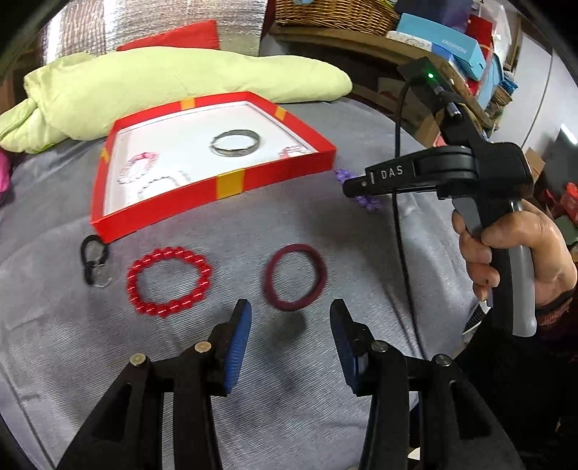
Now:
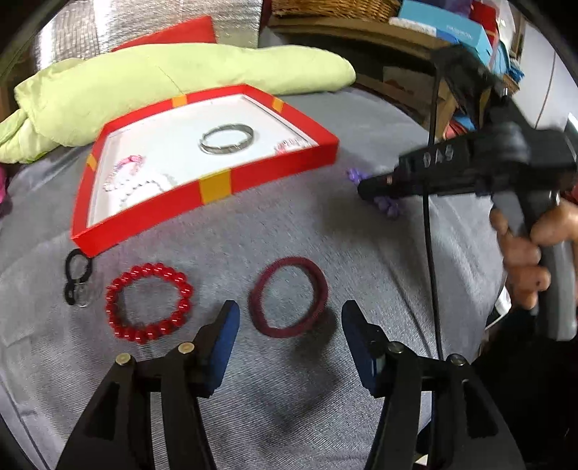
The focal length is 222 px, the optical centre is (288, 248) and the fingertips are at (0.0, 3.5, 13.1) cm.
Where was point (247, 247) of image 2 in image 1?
[258, 236]
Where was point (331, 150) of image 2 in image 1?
[329, 157]
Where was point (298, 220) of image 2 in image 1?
[300, 216]
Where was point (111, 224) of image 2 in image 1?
[129, 213]
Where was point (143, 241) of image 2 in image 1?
[163, 228]
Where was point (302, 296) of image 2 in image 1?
[305, 277]
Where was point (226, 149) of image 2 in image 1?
[236, 151]
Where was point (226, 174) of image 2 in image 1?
[238, 173]
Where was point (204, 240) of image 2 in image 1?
[219, 230]
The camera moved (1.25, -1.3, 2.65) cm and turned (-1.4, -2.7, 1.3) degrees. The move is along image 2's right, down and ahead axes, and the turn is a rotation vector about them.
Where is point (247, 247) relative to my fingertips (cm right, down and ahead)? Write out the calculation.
Match in image 1: (258, 236)
Lens distortion: small
With the camera's turn undone = (258, 236) rotated by (1.4, 2.7, -1.3) degrees = (268, 231)
Shift in x = 268 − 247 = 21 px
Pixels from centre = 268 − 288 = -20 px
Depth = (focal length × move right − pixels from centre × move ahead) / shift = (222 × 1.25 − (-20) × 2.65) / 21 = (277.5 − (-53)) / 21 = 330.5 / 21 = 15.7 cm
Right of the camera = (x − centre x) × depth / focal length = (247 − 288) × 15.7 / 222 = -2.9 cm
Down from the camera = (y − centre y) × depth / focal length = (247 − 248) × 15.7 / 222 = -0.1 cm
From the fingertips = (right, down, depth) − fingertips = (-2.9, -0.1, 15.7) − (0.0, 3.5, 13.1) = (-2.9, -3.6, 2.6) cm
Between the fingers? no
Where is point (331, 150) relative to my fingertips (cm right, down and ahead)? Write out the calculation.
Match in image 1: (329, 157)
Lens distortion: small
With the camera's turn undone = (329, 157) rotated by (1.4, 2.7, -1.3) degrees = (338, 149)
Shift in x = 338 − 331 = 7 px, too small to triangulate
Depth by eye ≈ 20.3 cm
Right of the camera ≈ 4.3 cm
Down from the camera ≈ -9.7 cm
From the fingertips = (right, down, depth) − fingertips = (4.3, -9.7, 20.3) − (0.0, 3.5, 13.1) = (4.3, -13.2, 7.2) cm
Between the fingers? no
